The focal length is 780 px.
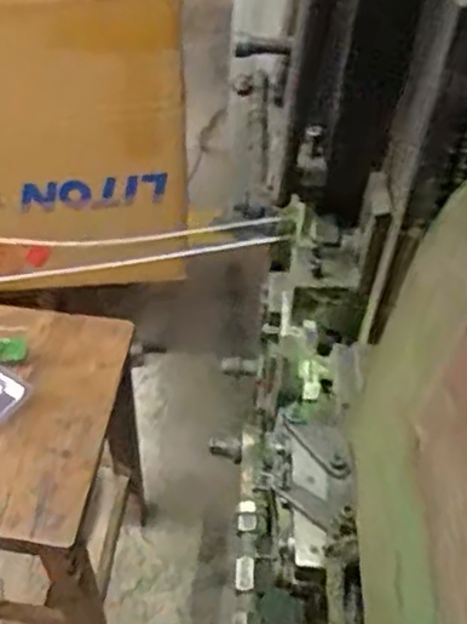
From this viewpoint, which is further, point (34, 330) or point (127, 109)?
point (127, 109)

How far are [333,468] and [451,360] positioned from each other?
0.796 feet

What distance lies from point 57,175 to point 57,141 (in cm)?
5.0

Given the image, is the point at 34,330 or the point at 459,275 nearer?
the point at 459,275

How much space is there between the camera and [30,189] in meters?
1.185

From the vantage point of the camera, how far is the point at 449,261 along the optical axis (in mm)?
324

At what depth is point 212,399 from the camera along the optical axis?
1551mm

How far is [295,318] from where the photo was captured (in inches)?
27.20

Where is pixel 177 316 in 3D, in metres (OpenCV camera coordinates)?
(-0.122, 0.012, 1.658)

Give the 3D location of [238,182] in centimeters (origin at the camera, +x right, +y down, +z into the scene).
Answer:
(0.9, -33.0, 206.8)

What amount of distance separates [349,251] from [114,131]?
596 millimetres

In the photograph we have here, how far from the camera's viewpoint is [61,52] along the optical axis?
109.3 centimetres

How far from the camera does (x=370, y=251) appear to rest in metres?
0.637

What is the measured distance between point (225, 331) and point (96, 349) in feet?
2.226

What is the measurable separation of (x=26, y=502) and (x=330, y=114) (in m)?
0.496

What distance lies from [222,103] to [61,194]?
0.949 m

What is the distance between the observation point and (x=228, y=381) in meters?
1.543

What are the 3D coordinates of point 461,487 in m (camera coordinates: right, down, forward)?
(0.082, 0.064, 0.286)

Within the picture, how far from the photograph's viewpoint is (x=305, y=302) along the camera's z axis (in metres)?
0.676

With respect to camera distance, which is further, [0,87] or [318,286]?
[0,87]

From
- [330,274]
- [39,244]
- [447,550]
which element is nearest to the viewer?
[447,550]

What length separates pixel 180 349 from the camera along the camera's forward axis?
163.4 cm

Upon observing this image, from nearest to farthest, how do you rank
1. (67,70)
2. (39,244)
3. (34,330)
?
(34,330)
(67,70)
(39,244)
